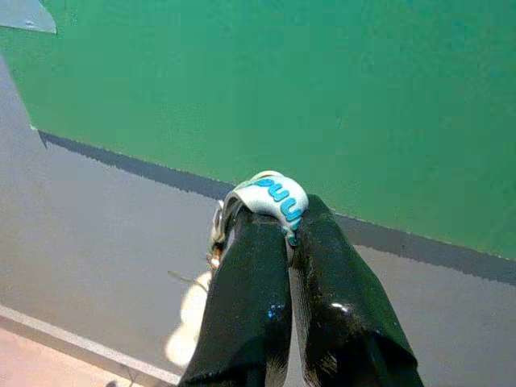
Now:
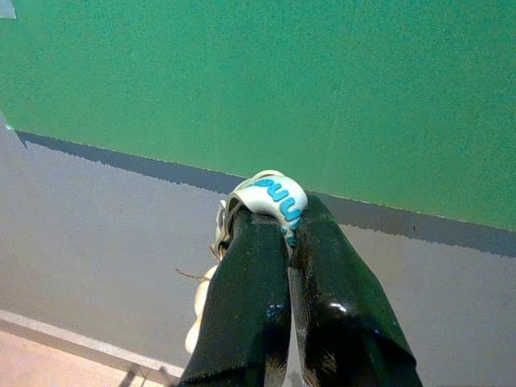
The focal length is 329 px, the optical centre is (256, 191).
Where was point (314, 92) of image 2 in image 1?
[320, 118]
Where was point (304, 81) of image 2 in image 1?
[312, 109]
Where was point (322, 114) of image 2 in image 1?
[326, 138]
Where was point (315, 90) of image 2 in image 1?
[321, 117]
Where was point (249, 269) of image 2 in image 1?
on the gripper
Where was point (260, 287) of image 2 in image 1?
on the gripper
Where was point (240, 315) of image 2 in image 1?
on the gripper
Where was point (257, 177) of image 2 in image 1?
on the gripper
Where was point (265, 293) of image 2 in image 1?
on the gripper
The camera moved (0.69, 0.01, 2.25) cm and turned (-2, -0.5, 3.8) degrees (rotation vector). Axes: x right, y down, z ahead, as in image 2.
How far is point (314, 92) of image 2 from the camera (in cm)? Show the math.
Same point in image 1: (320, 118)
Lens distortion: small
With the camera's turn undone = (320, 118) rotated by (2, 0.5, -3.8) degrees = (318, 101)
Disparity in y = 101 - 92 = 9 px, too small to triangulate
Estimated depth ~ 20.1 cm
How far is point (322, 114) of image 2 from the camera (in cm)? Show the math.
Same point in image 1: (326, 138)
Lens distortion: small
With the camera's turn undone = (326, 138) rotated by (2, 0.5, -3.8) degrees = (325, 121)
Disparity in y = 121 - 114 = 7 px, too small to triangulate
Estimated depth ~ 20.7 cm
